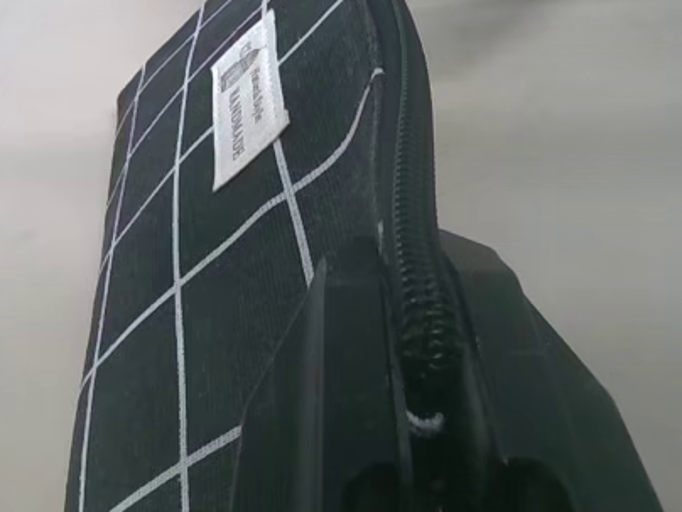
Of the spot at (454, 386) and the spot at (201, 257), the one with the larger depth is the spot at (201, 257).
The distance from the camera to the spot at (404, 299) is 71 mm.
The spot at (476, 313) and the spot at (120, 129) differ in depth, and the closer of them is the spot at (476, 313).
